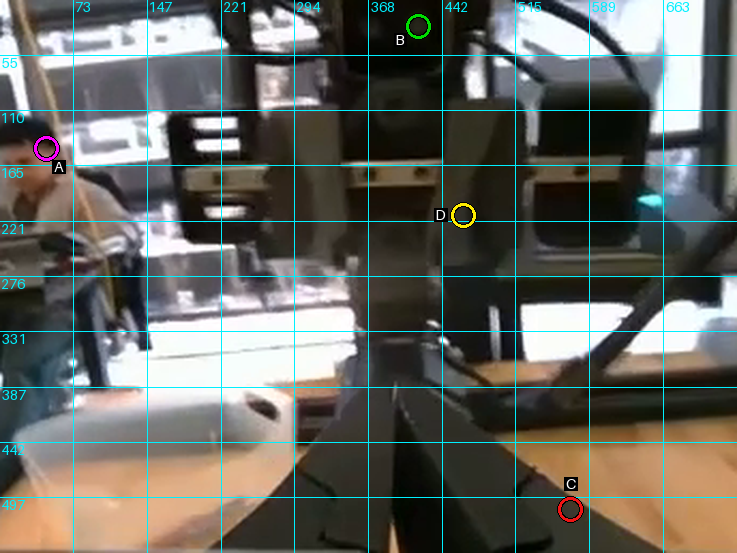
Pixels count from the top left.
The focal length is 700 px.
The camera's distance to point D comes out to 25.6cm.
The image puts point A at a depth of 239.3cm.
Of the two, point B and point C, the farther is point B.
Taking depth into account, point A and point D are 247.6cm apart.
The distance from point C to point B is 23.3cm.
